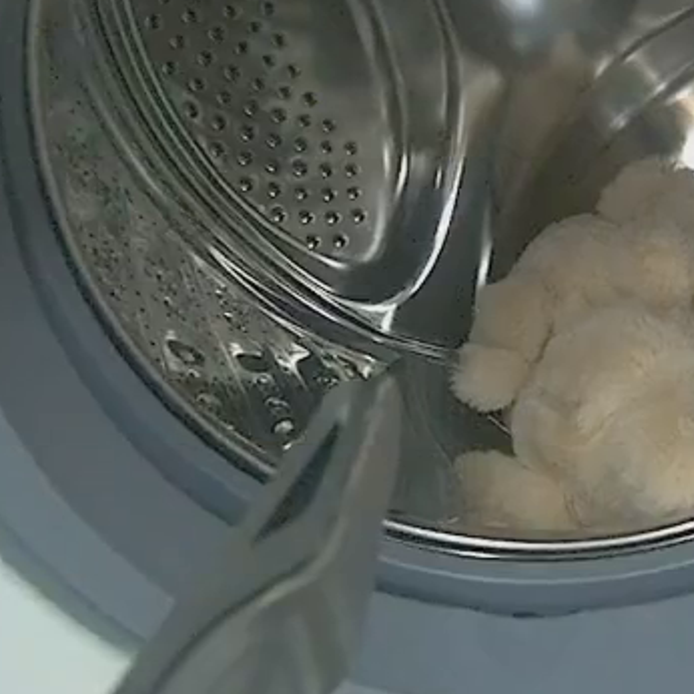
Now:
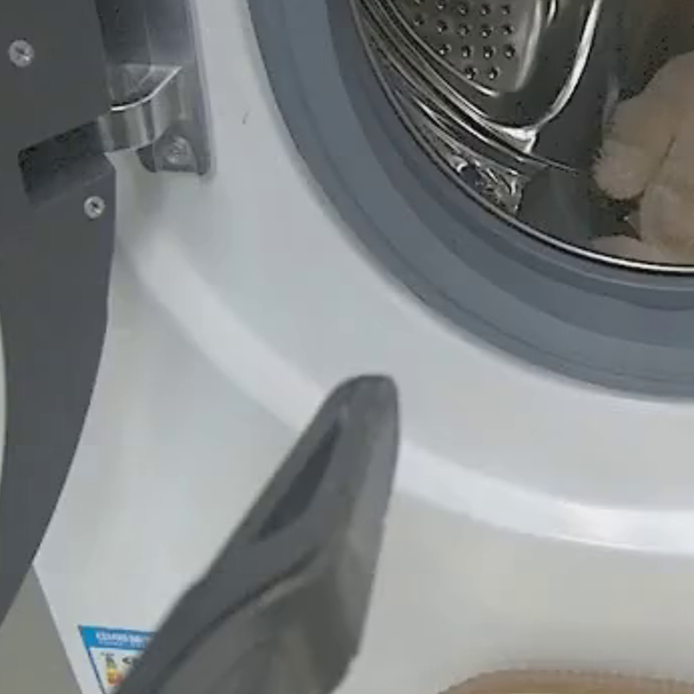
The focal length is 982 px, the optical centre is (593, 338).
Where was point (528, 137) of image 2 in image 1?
[386, 313]
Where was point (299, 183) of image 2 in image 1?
out of view
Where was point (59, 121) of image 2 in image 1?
out of view
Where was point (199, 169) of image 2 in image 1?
out of view
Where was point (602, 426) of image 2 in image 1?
out of view
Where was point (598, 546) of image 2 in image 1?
out of view
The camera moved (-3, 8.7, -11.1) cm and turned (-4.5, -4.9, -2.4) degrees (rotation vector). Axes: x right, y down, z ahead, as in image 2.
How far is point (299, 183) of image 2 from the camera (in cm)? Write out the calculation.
Same point in image 1: out of view, so can't triangulate
Estimated depth ≈ 38.3 cm
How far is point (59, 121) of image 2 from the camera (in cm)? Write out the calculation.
Same point in image 1: out of view, so can't triangulate
Estimated depth ≈ 30.0 cm
